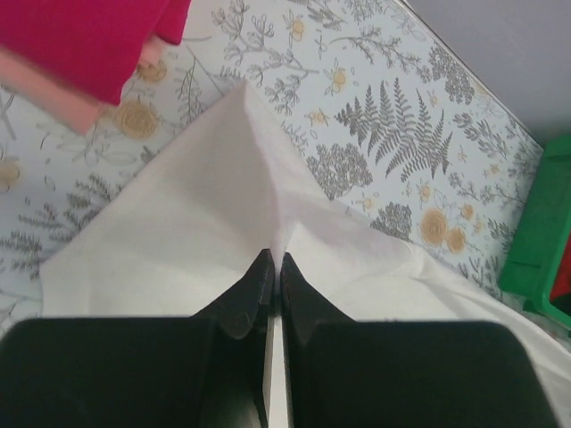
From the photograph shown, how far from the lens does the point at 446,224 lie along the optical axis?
0.40m

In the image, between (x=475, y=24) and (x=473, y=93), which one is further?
(x=473, y=93)

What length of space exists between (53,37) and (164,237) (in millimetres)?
142

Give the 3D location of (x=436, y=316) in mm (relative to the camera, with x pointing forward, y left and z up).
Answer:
(391, -178, -111)

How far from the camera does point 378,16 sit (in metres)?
0.34

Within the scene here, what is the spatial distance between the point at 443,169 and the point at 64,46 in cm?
36.5

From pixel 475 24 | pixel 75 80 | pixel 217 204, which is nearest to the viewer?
pixel 75 80

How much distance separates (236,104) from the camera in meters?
0.28

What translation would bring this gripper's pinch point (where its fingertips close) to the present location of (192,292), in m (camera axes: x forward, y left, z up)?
(0.125, 0.066, -0.041)

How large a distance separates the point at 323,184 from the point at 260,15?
15.3 centimetres

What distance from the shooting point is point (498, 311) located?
1.397 feet

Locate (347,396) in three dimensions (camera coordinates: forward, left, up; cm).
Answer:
(3.0, -0.6, -1.5)

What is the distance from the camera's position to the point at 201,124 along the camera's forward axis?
0.27m

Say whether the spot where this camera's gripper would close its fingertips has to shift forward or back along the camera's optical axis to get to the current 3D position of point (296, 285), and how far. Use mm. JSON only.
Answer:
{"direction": "back", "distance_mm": 47}

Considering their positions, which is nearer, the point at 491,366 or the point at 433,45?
the point at 491,366

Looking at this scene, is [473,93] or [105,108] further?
[473,93]

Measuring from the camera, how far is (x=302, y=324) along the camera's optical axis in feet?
0.24

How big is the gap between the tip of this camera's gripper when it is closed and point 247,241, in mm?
126

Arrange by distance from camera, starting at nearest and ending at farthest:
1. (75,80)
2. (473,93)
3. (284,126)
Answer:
(75,80) < (284,126) < (473,93)

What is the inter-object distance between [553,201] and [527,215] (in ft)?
0.11

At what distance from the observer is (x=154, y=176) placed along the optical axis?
10.26 inches

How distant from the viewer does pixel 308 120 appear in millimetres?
314

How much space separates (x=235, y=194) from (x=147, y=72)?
0.362 ft

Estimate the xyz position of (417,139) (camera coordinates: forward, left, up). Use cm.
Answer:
(37.0, -14.8, 8.3)

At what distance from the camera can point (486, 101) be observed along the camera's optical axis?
0.42 meters

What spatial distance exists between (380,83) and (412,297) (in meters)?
0.22

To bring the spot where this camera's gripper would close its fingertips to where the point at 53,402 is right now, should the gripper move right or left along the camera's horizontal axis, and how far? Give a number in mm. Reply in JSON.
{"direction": "left", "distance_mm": 18}
